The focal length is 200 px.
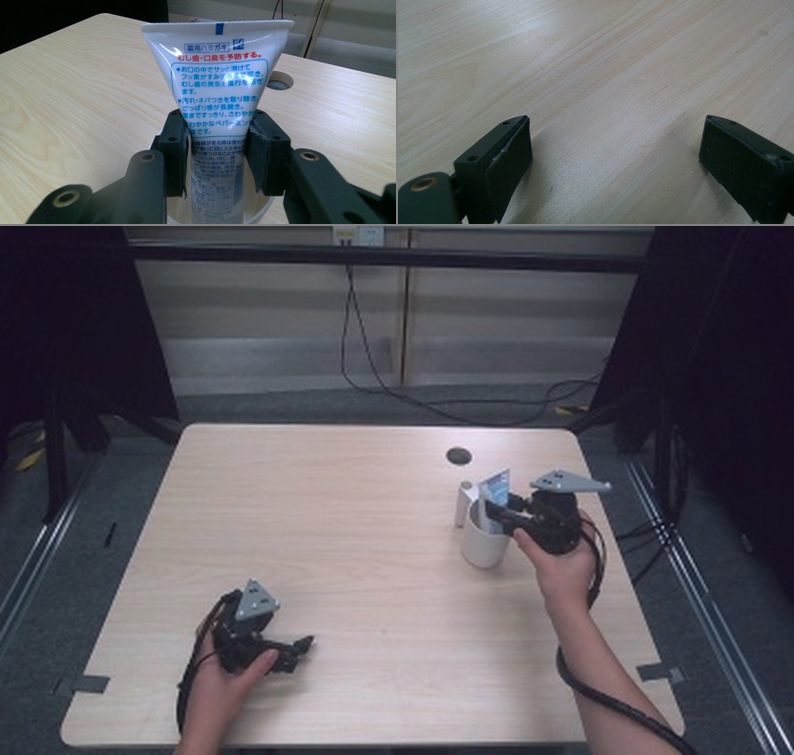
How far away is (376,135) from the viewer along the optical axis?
231 mm

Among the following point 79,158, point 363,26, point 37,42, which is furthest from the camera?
point 363,26

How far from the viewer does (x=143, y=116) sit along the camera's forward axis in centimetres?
27.9

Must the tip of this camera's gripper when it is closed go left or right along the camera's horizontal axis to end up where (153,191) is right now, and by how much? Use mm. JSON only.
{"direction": "left", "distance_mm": 21}

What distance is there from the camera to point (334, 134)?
23.6cm

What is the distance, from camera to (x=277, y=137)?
0.248 feet

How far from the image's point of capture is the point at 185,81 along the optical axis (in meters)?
0.086

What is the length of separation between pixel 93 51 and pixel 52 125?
0.205m

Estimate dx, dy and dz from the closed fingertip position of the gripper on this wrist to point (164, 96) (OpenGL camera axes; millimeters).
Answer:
(-60, 29, -194)

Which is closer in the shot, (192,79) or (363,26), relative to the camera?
(192,79)

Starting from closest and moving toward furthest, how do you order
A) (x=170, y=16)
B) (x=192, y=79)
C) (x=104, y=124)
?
(x=192, y=79), (x=104, y=124), (x=170, y=16)

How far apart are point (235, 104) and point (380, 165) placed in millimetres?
217

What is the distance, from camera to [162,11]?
1.224m

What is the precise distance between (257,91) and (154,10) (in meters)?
1.265

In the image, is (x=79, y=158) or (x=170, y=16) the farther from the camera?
(x=170, y=16)

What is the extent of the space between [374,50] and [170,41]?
143.3cm

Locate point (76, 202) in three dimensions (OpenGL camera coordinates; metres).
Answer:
(-0.033, -0.024, -0.054)

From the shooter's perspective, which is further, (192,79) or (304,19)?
(304,19)

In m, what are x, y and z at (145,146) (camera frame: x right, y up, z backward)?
(-0.063, -0.042, -0.244)

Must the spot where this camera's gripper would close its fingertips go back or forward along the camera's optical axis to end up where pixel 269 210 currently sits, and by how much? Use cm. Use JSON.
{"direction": "forward", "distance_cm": 7.2}

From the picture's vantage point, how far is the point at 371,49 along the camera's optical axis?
109.4cm

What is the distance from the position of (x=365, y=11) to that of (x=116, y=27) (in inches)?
45.78

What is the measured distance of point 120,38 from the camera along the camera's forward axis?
1.506ft

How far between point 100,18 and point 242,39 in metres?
0.605

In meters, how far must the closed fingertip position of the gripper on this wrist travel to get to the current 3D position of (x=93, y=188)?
0.170

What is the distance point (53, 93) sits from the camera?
332mm

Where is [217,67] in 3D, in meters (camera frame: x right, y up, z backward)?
(0.008, 0.018, -0.083)
